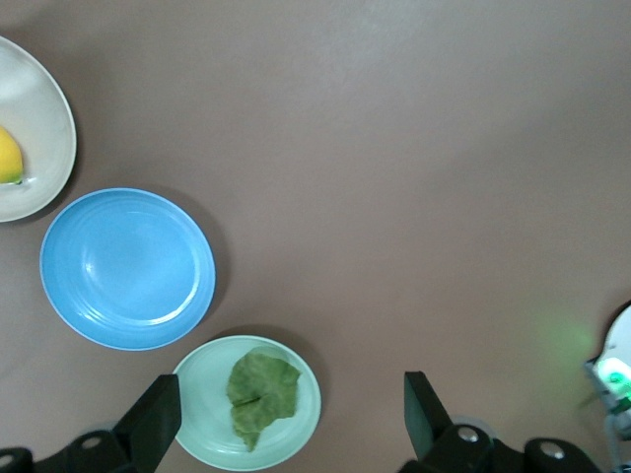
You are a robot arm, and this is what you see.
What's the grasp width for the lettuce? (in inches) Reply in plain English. Approximately 4.1 inches.
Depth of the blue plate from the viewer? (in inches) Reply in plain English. It's about 17.9 inches away.
